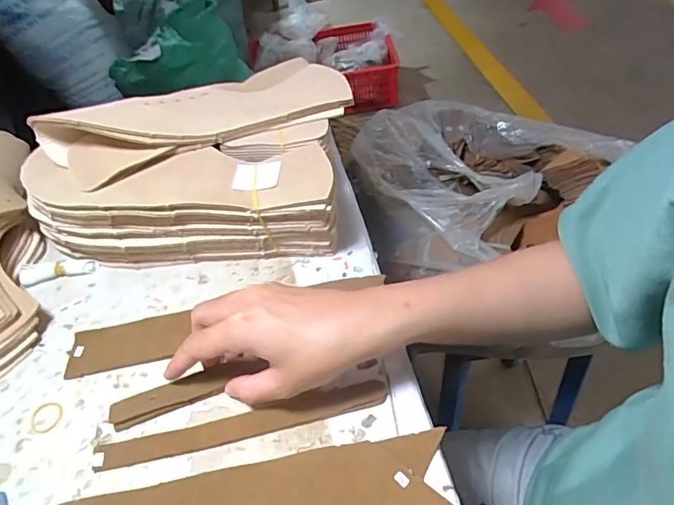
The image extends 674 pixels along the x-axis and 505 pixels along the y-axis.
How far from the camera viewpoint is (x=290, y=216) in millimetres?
385

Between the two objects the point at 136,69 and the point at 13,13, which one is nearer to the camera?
the point at 136,69

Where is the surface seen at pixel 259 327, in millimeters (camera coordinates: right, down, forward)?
(-46, 44, 299)

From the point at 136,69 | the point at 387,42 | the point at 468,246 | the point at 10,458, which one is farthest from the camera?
the point at 387,42

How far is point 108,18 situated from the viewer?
77.11 inches

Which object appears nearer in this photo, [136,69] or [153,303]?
[153,303]

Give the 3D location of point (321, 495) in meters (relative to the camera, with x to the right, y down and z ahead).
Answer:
(-0.009, 0.142, 0.297)

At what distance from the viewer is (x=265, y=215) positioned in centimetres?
38.7

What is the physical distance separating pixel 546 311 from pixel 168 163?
30.7 cm

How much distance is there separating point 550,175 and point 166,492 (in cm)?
58.0

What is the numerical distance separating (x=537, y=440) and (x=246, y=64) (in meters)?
1.698

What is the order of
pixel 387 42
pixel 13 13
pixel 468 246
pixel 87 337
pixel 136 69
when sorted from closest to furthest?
1. pixel 87 337
2. pixel 468 246
3. pixel 136 69
4. pixel 13 13
5. pixel 387 42

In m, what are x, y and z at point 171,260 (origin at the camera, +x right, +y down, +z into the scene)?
(-0.142, 0.007, 0.434)

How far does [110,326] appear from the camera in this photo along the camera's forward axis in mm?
402

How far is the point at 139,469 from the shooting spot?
1.066 ft

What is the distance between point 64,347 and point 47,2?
1.940 meters

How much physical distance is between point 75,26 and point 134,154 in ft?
6.059

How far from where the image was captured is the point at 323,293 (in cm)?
31.4

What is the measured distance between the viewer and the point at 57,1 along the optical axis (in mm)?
1851

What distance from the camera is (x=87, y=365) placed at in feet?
1.233

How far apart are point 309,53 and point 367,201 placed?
165.3cm

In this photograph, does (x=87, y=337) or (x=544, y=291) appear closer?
(x=544, y=291)

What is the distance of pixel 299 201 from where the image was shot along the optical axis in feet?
1.215
